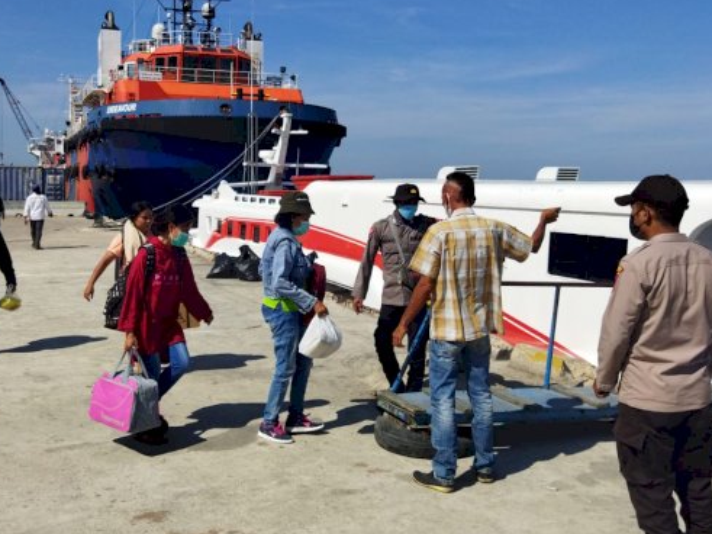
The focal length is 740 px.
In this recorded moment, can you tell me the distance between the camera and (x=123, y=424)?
5010 millimetres

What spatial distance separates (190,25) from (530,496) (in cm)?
3459

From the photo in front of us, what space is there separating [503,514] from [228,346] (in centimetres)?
508

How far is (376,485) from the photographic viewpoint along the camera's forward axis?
4.93 metres

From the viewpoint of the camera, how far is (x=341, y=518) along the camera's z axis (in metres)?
4.42

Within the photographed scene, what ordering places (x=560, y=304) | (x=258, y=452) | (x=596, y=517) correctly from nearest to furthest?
(x=596, y=517), (x=258, y=452), (x=560, y=304)

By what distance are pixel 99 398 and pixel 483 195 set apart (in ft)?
19.4

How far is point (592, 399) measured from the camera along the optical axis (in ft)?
19.9

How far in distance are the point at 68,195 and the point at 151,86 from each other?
18.0 m

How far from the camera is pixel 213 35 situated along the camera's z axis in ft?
103

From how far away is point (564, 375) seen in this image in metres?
7.72

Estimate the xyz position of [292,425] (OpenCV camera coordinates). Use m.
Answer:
(-0.50, 1.22, 5.84)

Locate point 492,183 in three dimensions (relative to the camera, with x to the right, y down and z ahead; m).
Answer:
(1.83, -1.13, 10.10)

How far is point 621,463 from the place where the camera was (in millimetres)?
3661

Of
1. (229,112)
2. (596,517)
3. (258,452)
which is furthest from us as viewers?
(229,112)

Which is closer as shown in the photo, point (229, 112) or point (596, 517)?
point (596, 517)

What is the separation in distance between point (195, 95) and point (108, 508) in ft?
82.1

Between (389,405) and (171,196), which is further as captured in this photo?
(171,196)

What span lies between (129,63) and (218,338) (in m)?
23.5

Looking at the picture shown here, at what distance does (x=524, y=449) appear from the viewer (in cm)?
577

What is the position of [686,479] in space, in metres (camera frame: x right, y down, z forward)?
(1.54, 0.98, 3.65)

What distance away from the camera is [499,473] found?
205 inches

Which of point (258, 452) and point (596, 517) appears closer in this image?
point (596, 517)
